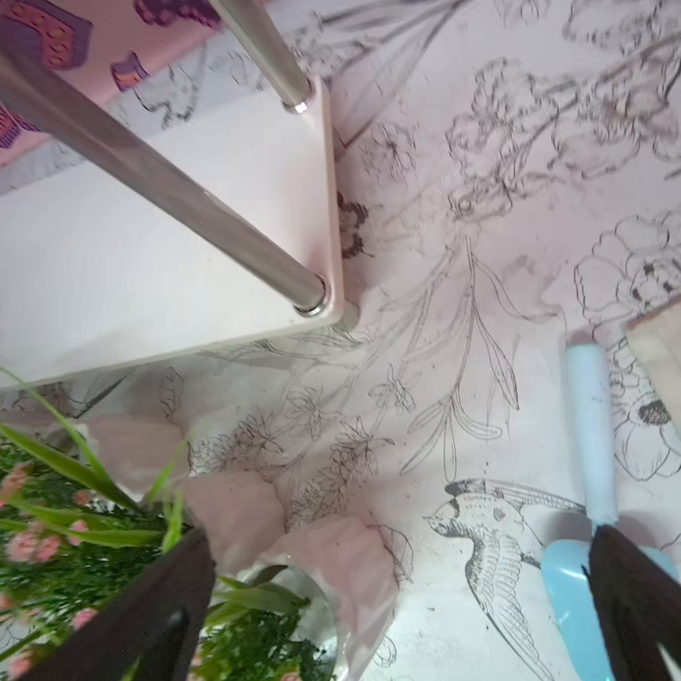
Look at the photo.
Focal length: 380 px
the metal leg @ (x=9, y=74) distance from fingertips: 156 millimetres
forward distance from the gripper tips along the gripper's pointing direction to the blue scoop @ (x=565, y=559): 88 millimetres
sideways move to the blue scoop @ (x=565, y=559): Right by 100 millimetres
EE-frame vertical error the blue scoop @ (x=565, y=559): Down by 129 millimetres
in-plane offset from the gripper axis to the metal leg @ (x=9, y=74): Left by 105 millimetres; up by 100 millimetres
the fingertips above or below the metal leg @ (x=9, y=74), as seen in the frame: Below
